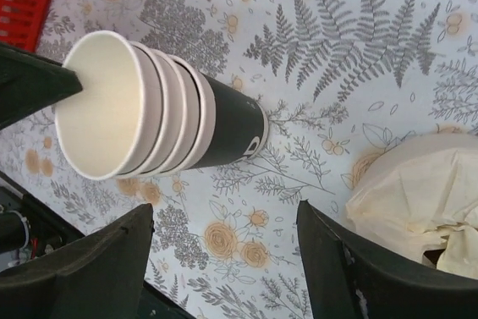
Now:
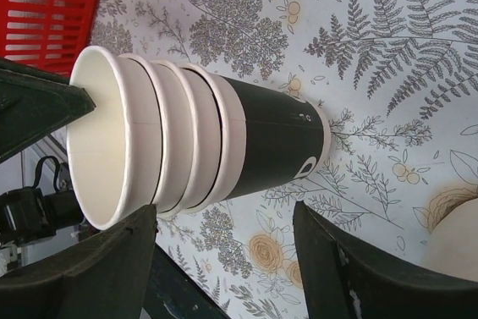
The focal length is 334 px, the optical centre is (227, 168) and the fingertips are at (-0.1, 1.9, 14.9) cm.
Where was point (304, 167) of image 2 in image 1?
[251, 146]
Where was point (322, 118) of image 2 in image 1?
[262, 109]
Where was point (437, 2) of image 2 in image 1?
[341, 13]
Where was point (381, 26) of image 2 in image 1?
[303, 32]
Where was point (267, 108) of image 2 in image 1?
[226, 95]
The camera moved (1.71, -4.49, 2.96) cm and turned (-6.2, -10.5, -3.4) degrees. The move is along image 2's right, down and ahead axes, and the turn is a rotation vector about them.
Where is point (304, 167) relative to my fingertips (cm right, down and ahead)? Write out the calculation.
In image 1: (251, 146)
Lens distortion: small
Without the rotation = (251, 146) rotated by (6.2, 10.5, 3.4) degrees = (317, 111)
Shift in y = 111 − 167 = -56 px
Pixels from centre = 111 − 168 = -57 px
Depth = (focal length × move down − pixels from centre × move ahead) ÷ shift = (334 × (-4.49) − (-57) × 2.96) ÷ (-56) = (-1499.66 − (-168.72)) ÷ (-56) = -1330.94 ÷ (-56) = 23.8 cm
Right of the camera = (x − centre x) × depth ÷ focal length = (304 − 227) × 23.8 ÷ 334 = 5.5 cm
Down from the camera = (y − centre y) × depth ÷ focal length = (167 − 168) × 23.8 ÷ 334 = -0.1 cm
From the fingertips = (right, down, depth) − fingertips = (5.5, -0.1, 23.8) − (-0.1, 1.9, 14.9) = (5.6, -2.0, 8.9) cm
If I closed now, would that point be between the fingertips? no
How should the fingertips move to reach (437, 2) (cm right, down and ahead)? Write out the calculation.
In image 1: (341, 13)
Lens distortion: small
Without the rotation = (341, 13) rotated by (6.2, 10.5, 3.4) degrees = (437, -40)
Shift in y = -40 − 2 = -42 px
Pixels from centre = -40 − 168 = -208 px
Depth = (focal length × move down − pixels from centre × move ahead) ÷ shift = (334 × (-4.49) − (-208) × 2.96) ÷ (-42) = (-1499.66 − (-615.68)) ÷ (-42) = -883.98 ÷ (-42) = 21.0 cm
Right of the camera ≈ 13.4 cm
Down from the camera ≈ -10.6 cm
From the fingertips = (right, down, depth) − fingertips = (13.4, -10.6, 21.0) − (-0.1, 1.9, 14.9) = (13.5, -12.5, 6.1) cm
If I closed now, would that point be between the fingertips? no
